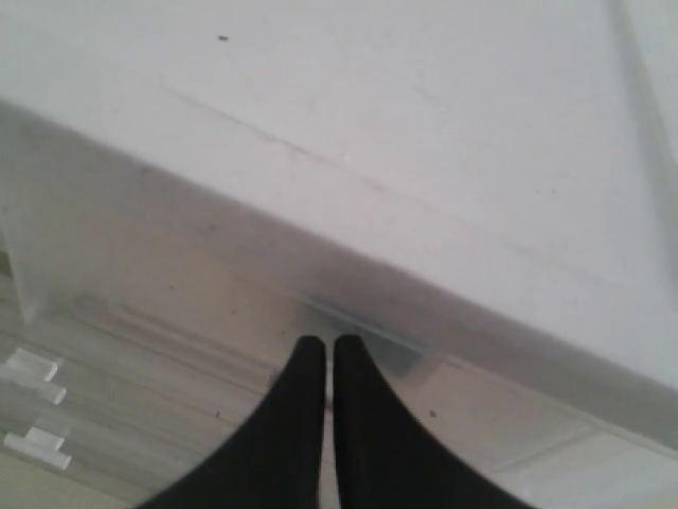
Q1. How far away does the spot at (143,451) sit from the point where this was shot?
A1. The spot at (143,451) sits about 21.5 cm away.

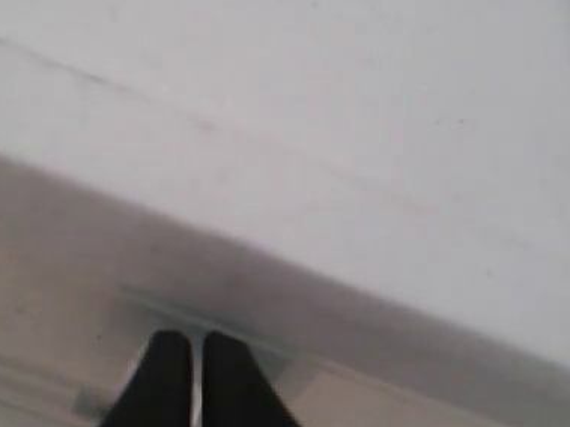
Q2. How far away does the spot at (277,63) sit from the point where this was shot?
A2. The spot at (277,63) sits about 12.6 cm away.

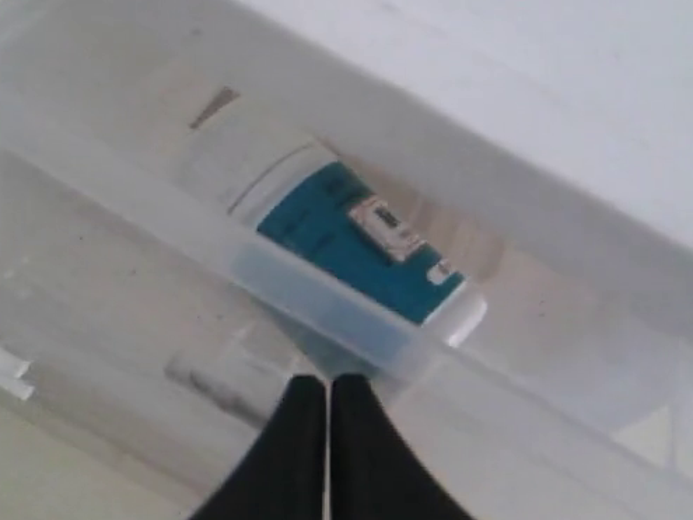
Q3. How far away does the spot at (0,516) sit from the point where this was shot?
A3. The spot at (0,516) sits about 26.6 cm away.

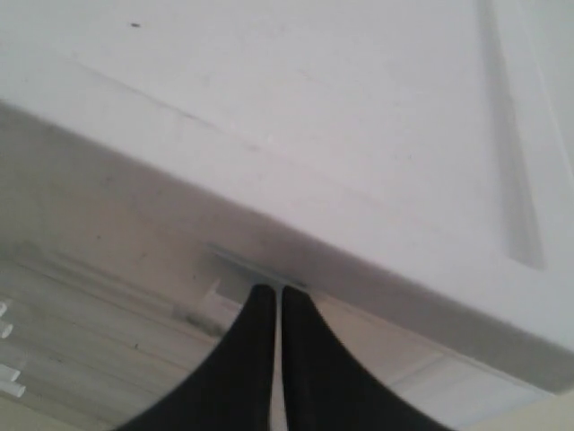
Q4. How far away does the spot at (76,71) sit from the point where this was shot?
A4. The spot at (76,71) sits about 9.8 cm away.

